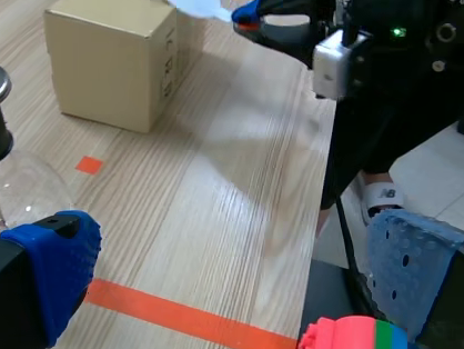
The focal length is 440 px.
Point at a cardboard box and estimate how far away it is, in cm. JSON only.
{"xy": [123, 50], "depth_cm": 36.1}
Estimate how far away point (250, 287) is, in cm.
32.3
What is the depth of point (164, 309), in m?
0.305
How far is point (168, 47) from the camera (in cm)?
39.9
